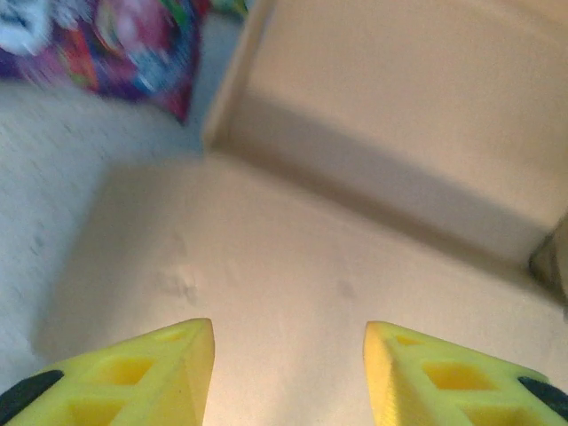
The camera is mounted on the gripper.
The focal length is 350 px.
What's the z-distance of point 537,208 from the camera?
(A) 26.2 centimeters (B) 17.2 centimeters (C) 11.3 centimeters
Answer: A
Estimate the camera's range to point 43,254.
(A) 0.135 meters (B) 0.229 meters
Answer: B
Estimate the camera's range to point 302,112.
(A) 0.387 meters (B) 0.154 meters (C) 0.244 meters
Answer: C
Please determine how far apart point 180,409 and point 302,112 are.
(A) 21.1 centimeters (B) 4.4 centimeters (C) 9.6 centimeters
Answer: A
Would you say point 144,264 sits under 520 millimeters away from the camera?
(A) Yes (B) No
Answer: A
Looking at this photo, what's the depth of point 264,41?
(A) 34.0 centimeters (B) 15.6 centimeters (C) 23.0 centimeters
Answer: C
